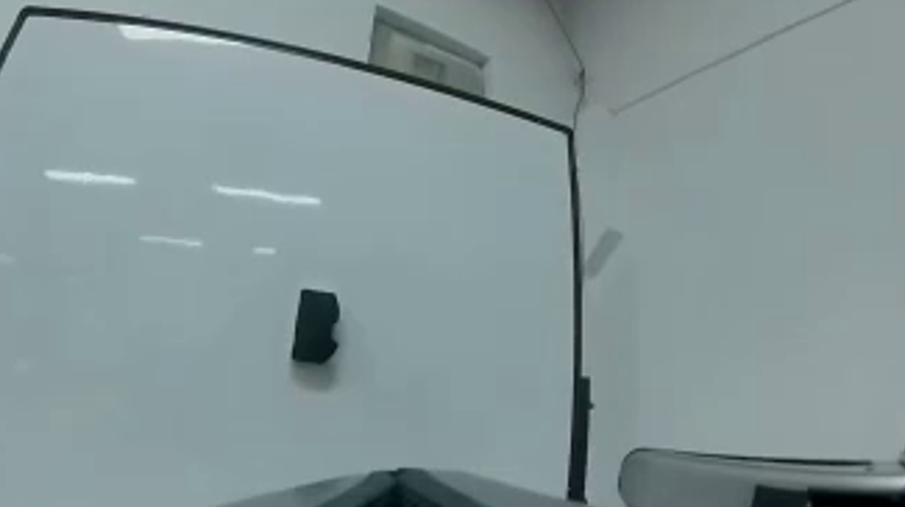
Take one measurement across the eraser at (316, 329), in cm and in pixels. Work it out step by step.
Actual size ≈ 11.0 cm
Edge pixels: (312, 363), (321, 291)
Size in the image = sqrt((321 - 312)^2 + (363 - 291)^2) = 73 px
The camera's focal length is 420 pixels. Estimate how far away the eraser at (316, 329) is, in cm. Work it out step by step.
Distance = focal length * actual size / size in the image = 420 * 11.0 / 73 = 63.3 cm
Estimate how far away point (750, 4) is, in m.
1.112
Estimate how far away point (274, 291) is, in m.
0.639
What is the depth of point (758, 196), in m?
1.082
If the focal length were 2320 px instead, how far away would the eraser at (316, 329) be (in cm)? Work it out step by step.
Distance = focal length * actual size / size in the image = 2320 * 11.0 / 73 = 349.6 cm
